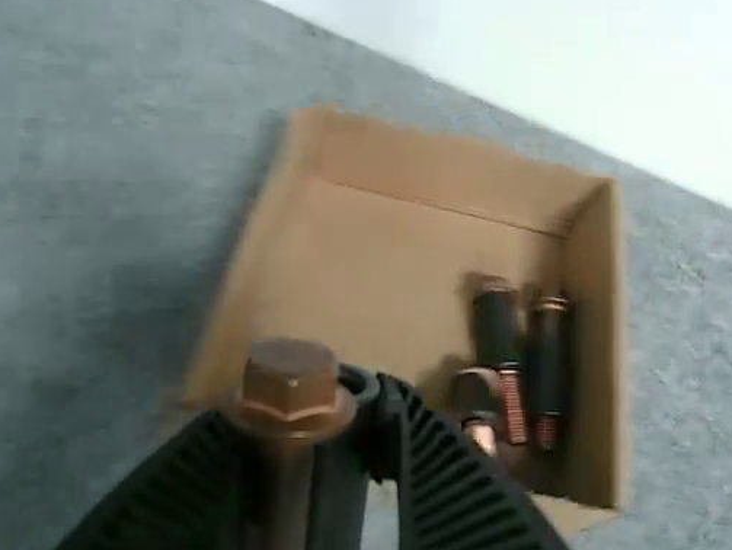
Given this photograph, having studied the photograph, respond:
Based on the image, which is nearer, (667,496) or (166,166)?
(667,496)

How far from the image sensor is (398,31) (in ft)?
1.282

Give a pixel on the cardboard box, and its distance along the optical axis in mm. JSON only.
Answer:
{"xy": [360, 163], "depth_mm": 320}

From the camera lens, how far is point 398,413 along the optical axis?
112 millimetres

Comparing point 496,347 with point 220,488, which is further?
point 496,347

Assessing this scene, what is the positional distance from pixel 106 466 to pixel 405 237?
0.545 feet

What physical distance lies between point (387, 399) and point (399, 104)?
292mm

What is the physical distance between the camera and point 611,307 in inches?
10.26

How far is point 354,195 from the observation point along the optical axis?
0.334 m

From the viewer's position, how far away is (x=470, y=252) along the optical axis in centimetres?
32.4

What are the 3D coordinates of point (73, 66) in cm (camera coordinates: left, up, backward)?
(16.2, 11.5, -36.2)

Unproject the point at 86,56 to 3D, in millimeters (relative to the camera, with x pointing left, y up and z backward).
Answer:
(157, 123, -368)

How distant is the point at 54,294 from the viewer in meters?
0.283

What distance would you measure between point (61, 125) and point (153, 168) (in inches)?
2.15

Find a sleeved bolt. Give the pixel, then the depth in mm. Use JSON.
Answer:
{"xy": [290, 387], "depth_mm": 94}

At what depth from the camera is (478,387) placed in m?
0.260

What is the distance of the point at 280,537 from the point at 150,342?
0.193 metres

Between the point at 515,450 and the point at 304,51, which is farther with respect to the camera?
the point at 304,51

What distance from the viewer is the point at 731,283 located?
0.339 m
